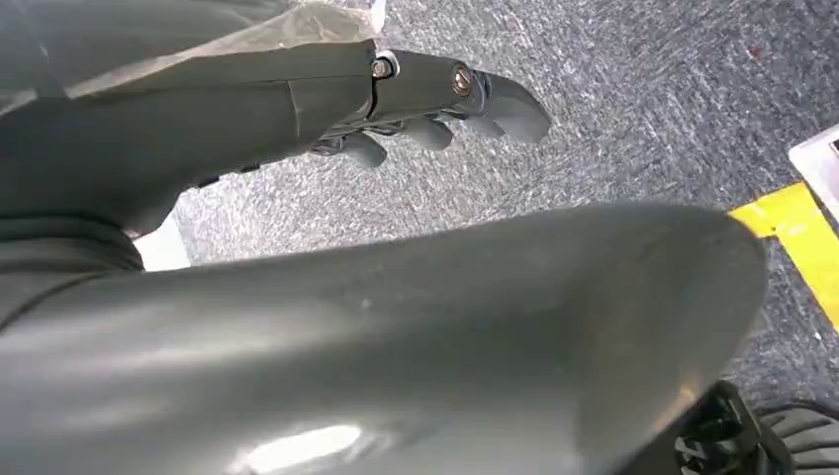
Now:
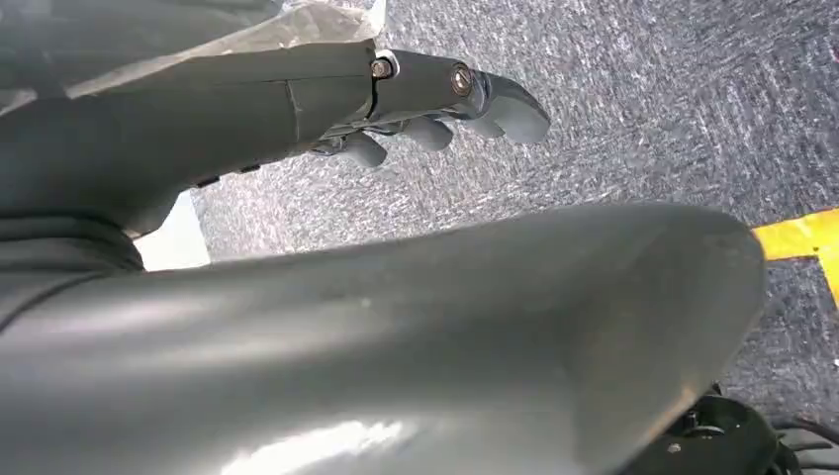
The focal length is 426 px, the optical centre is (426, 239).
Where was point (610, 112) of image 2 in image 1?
[568, 130]
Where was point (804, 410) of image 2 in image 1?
[798, 389]
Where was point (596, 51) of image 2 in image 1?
[546, 78]
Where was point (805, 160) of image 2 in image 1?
[747, 149]
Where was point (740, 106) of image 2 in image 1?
[680, 108]
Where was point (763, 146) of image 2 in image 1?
[708, 141]
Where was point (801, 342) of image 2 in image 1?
[781, 321]
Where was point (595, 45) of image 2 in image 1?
[544, 72]
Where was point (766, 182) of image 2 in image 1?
[717, 173]
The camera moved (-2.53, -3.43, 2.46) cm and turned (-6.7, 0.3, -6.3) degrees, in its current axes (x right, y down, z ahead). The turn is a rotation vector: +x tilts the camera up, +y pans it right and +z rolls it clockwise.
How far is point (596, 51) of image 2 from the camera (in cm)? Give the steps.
Same point in image 1: (546, 78)
Lens distortion: small
Without the rotation = (546, 78) rotated by (6.7, -0.3, 6.3) degrees = (570, 34)
Parallax in x = 570 - 596 = -26 px
Pixels from centre = 570 - 426 = 144 px
Depth = (focal length × move right - pixels from centre × move ahead) / parallax = (426 × (-2.53) - 144 × 2.46) / (-26) = (-1077.78 - 354.24) / (-26) = -1432.02 / (-26) = 55.1 cm
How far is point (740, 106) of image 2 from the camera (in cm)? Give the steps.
Same point in image 1: (680, 108)
Lens distortion: small
Without the rotation = (680, 108) rotated by (6.7, -0.3, 6.3) degrees = (703, 82)
Parallax in x = 703 - 740 = -37 px
Pixels from centre = 703 - 426 = 277 px
Depth = (focal length × move right - pixels from centre × move ahead) / parallax = (426 × (-2.53) - 277 × 2.46) / (-37) = (-1077.78 - 681.42) / (-37) = -1759.2 / (-37) = 47.5 cm
